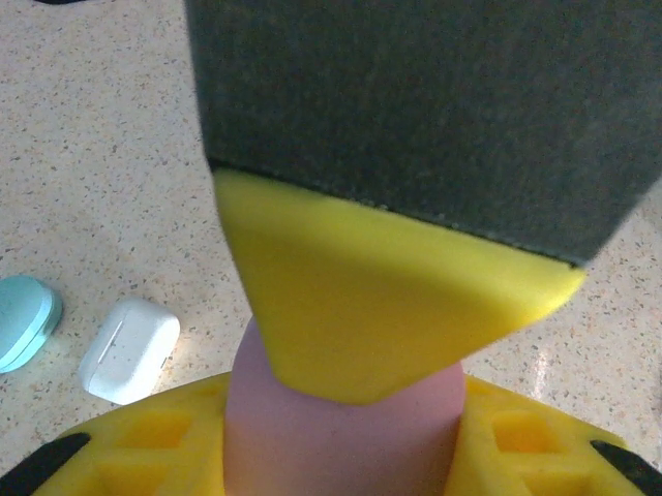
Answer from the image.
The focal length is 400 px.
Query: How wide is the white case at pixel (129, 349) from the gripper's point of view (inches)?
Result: Just about 1.7in.
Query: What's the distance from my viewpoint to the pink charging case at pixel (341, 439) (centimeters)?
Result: Roughly 6.5cm.
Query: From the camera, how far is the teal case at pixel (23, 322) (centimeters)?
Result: Close to 23.4cm.
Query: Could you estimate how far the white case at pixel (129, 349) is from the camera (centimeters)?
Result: Somewhere near 23.3cm.
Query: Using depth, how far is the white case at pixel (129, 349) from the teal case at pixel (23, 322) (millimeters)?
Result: That's roughly 65mm.
